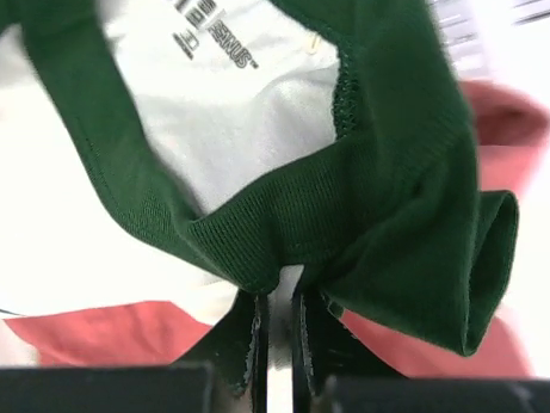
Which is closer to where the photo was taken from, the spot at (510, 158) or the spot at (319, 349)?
spot at (319, 349)
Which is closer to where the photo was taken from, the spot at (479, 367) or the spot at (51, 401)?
spot at (51, 401)
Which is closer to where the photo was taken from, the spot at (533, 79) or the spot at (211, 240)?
spot at (211, 240)
